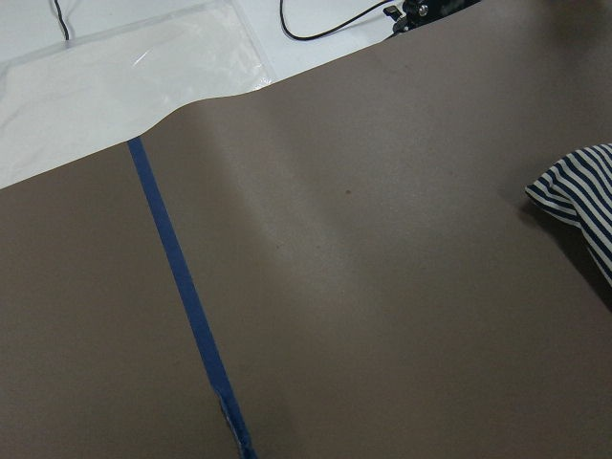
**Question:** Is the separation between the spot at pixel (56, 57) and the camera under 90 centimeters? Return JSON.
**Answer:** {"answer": true}

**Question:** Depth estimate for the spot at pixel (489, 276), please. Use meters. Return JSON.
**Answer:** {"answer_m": 0.268}

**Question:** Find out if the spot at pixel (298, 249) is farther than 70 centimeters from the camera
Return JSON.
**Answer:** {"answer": false}

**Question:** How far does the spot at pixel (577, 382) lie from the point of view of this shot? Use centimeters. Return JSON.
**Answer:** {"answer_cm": 23.7}

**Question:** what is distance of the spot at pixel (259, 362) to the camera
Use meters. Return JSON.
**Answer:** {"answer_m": 0.252}

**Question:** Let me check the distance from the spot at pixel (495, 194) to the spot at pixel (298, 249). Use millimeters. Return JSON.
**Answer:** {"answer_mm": 135}

